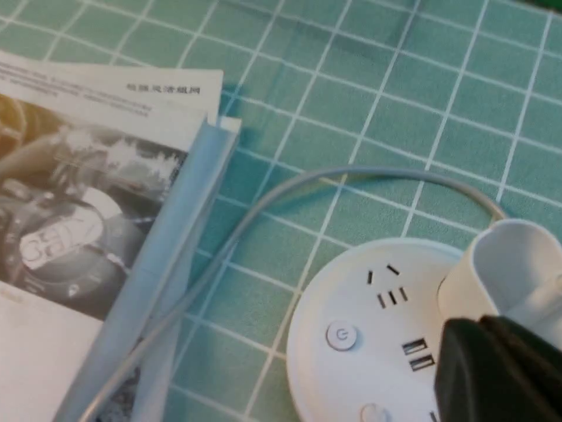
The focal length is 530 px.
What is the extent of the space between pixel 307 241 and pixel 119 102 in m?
0.143

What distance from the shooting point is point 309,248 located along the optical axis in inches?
12.81

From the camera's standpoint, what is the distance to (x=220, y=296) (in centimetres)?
31.3

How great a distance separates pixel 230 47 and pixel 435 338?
9.70 inches

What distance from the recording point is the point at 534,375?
0.096 metres

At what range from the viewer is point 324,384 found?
265 mm

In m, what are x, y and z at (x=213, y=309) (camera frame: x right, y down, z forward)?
(-0.039, 0.058, 0.310)

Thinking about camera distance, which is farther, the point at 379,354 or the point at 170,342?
the point at 170,342

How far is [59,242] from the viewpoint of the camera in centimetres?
28.8

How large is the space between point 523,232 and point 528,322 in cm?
3.9

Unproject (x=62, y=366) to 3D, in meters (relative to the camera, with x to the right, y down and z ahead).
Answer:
(-0.109, 0.077, 0.263)

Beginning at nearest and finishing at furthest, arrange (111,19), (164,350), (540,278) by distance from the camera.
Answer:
(540,278) → (164,350) → (111,19)

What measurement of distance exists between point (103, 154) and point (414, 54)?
0.227m

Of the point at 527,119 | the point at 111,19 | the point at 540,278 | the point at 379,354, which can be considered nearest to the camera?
the point at 540,278

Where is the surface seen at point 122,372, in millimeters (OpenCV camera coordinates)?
(-80, 82, 267)

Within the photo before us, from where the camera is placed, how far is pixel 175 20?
0.399m

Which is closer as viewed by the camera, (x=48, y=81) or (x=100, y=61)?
(x=48, y=81)

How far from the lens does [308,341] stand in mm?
275

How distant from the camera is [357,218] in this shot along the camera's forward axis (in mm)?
333

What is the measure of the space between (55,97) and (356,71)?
20.2 centimetres

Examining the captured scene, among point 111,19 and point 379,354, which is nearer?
point 379,354

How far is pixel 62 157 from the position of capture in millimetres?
309

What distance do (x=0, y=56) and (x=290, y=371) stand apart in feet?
0.878
